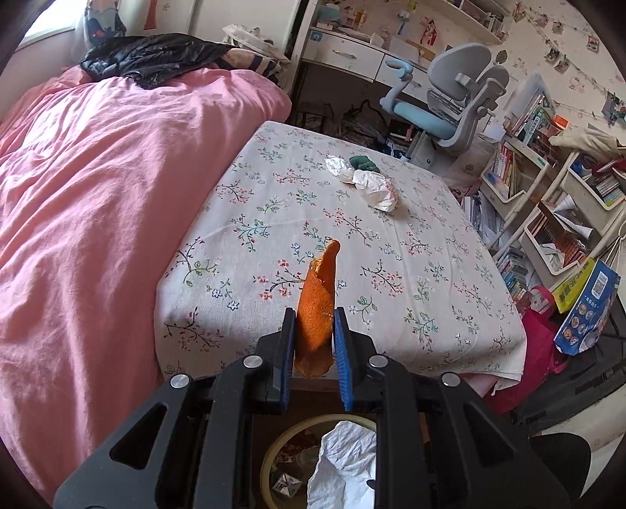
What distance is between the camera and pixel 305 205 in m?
0.321

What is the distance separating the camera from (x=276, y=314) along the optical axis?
19.9 cm

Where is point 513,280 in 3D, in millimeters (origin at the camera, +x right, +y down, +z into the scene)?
(840, 106, 735)

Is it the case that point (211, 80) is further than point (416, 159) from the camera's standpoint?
No

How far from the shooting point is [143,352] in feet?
0.516

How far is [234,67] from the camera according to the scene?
2.004 feet

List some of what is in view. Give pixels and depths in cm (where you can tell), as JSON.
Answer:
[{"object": "black jacket", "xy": [153, 59]}, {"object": "white tissue", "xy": [344, 466]}, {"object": "round cream trash bin", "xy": [274, 462]}, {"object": "orange peel", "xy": [318, 302], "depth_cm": 11.9}, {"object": "floral bed sheet", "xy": [274, 219], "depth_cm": 28.3}, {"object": "pink duvet", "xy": [98, 204]}]

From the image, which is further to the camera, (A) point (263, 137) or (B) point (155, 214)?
(A) point (263, 137)

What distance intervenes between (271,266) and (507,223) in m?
1.045

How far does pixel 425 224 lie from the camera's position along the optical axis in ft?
1.280

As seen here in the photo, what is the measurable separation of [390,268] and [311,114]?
1.480 meters

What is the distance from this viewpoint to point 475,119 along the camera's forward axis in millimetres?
675

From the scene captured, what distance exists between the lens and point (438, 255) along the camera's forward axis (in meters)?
0.337

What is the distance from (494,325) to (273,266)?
0.313 m

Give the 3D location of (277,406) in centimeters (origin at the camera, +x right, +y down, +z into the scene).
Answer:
(-1.0, 4.6, 6.2)

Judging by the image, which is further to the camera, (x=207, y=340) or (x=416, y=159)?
(x=416, y=159)

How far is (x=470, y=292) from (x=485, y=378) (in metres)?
0.187

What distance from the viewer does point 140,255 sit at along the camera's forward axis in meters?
0.176
